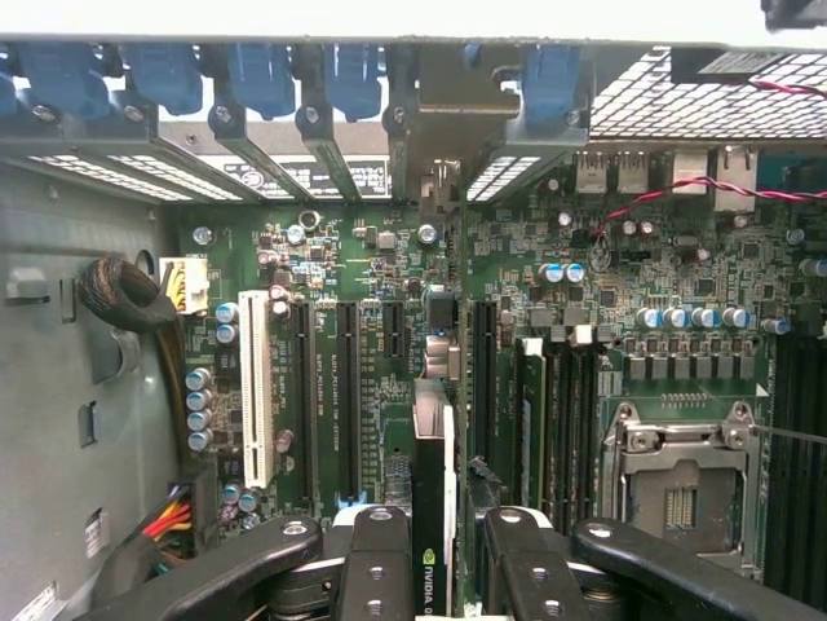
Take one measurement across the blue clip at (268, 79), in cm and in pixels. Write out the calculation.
Actual size ≈ 1.3 cm
Edges: (230, 85), (291, 76)
Size in the image = √((291 − 230)² + (85 − 76)²) = 62 px
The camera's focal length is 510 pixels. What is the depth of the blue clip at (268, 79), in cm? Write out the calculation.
Distance = focal length × actual size / size in the image = 510 × 1.3 / 62 = 10.7 cm
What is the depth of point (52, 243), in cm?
15.4
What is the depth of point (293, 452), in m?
0.234
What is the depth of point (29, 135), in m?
0.117
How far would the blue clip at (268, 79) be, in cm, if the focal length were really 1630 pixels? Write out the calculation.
Distance = focal length × actual size / size in the image = 1630 × 1.3 / 62 = 34.2 cm
